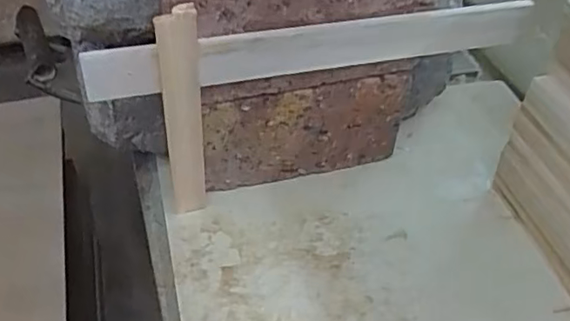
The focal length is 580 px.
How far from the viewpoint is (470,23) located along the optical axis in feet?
1.566

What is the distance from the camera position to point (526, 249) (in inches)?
19.34

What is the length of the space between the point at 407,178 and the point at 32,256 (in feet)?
1.737

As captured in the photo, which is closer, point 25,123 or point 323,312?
point 323,312

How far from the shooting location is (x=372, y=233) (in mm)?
499

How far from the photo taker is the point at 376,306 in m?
0.443

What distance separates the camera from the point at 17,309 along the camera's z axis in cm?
69.7

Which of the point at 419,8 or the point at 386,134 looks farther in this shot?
the point at 386,134

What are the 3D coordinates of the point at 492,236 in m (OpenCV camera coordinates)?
(0.178, 0.067, 0.502)

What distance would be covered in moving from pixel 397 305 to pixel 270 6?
24.4 centimetres

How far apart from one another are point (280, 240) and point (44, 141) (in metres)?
0.645

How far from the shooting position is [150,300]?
1.200 metres

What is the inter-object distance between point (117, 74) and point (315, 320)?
231 millimetres

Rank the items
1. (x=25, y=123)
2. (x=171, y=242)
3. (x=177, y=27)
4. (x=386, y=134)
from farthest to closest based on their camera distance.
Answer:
1. (x=25, y=123)
2. (x=386, y=134)
3. (x=171, y=242)
4. (x=177, y=27)

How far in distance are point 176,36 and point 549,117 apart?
0.933 ft

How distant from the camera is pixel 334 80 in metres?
0.482

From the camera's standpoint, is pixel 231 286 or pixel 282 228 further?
pixel 282 228

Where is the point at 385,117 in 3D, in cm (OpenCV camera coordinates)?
(9.0, -3.8, 53.2)

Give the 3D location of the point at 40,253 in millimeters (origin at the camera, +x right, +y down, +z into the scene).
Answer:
(-343, 131, 780)

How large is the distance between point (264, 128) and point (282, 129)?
1.6cm

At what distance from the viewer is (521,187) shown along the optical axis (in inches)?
20.03

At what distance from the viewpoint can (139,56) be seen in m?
0.401

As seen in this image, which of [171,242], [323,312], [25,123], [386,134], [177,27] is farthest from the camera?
[25,123]
